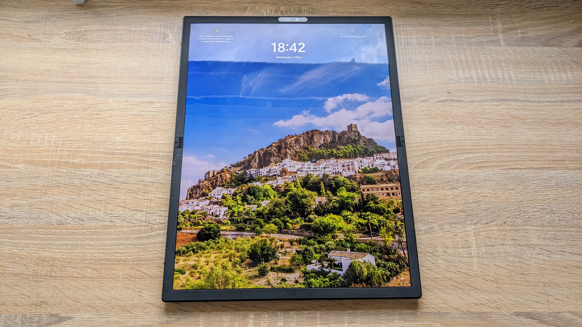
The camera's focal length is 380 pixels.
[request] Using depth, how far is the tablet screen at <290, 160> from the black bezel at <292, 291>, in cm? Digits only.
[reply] 15.9
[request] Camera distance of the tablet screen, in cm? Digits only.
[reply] 49.1
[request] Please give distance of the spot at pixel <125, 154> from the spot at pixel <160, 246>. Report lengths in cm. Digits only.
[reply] 13.1
